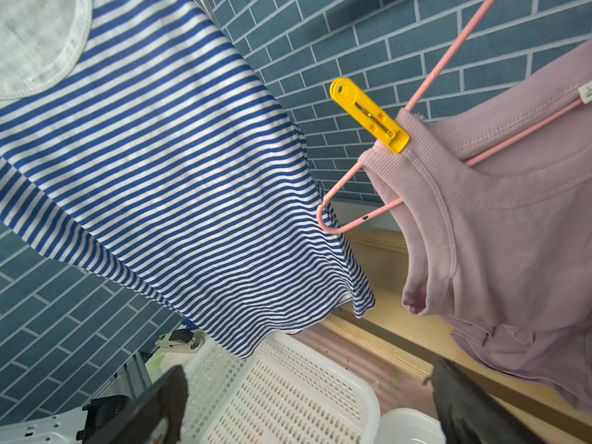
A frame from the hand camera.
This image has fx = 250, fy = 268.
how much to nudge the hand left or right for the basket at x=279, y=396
left 48 mm
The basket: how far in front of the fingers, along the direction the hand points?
225 mm
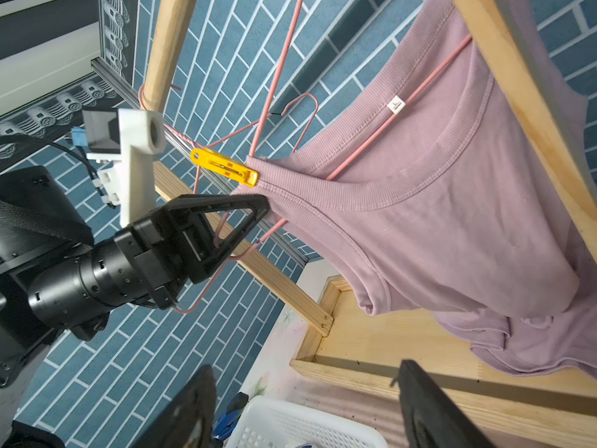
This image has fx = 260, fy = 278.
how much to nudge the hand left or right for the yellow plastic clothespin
left 51 mm
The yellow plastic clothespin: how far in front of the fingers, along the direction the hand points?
150 mm
